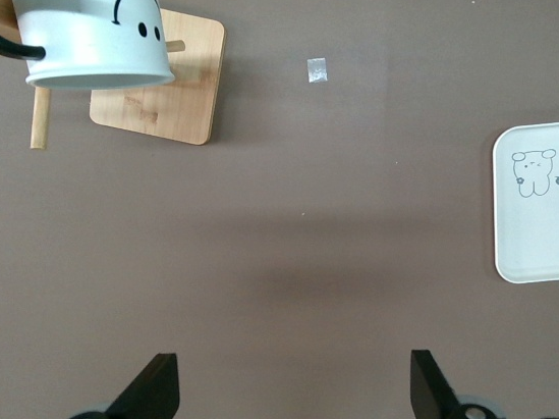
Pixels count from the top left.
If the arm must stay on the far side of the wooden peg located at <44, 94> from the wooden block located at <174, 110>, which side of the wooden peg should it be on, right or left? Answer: left
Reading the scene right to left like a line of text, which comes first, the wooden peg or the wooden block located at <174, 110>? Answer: the wooden block
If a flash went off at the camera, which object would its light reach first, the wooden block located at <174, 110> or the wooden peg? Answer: the wooden peg
